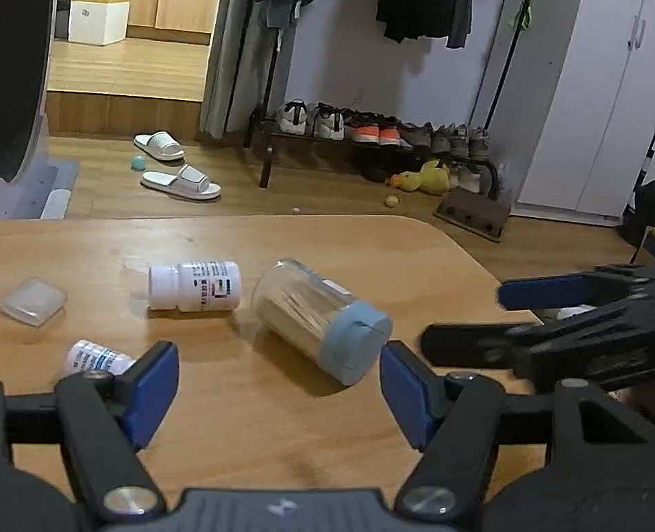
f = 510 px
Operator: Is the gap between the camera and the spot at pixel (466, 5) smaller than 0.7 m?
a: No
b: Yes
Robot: a
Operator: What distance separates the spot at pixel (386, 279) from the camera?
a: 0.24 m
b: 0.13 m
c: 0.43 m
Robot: c
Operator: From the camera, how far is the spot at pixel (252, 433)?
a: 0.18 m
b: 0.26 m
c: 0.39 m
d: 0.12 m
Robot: b
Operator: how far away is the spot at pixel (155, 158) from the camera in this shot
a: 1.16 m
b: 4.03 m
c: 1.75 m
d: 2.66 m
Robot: c
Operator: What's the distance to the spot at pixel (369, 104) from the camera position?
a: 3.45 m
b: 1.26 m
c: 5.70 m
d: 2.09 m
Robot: d
